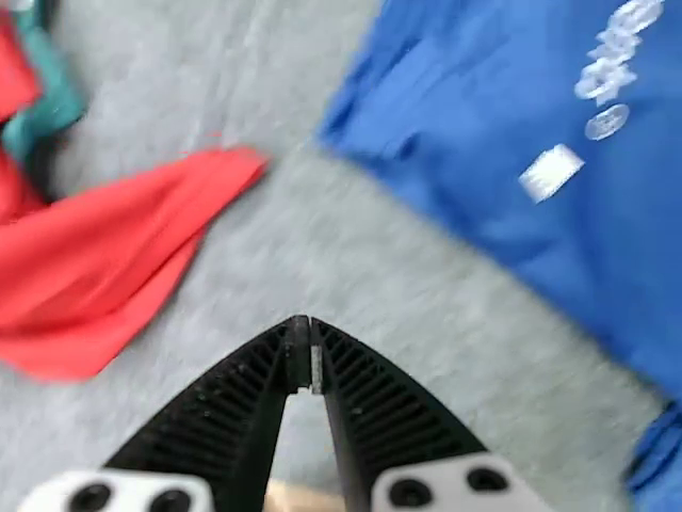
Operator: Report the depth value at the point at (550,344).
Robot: Somewhere near 235 millimetres.
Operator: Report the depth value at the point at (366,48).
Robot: Somewhere near 207 millimetres.
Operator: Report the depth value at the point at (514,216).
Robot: Somewhere near 222 millimetres.
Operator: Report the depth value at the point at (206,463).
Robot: Somewhere near 81 millimetres.
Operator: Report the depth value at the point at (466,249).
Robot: Somewhere near 225 millimetres.
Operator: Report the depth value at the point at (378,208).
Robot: Somewhere near 221 millimetres.
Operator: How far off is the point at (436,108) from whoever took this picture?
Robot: Roughly 212 millimetres.
